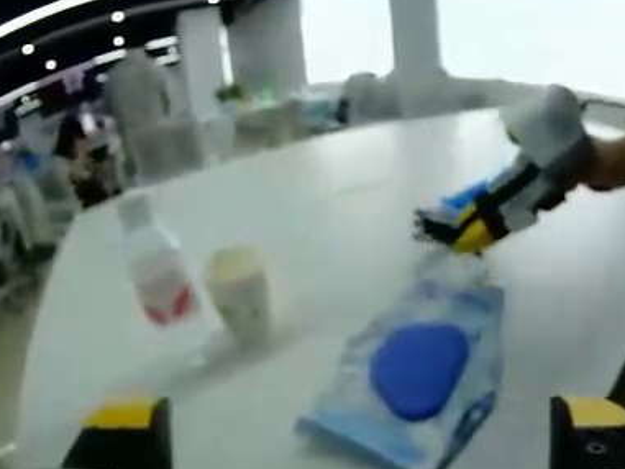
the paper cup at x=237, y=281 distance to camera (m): 0.30
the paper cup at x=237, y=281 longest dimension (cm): 10
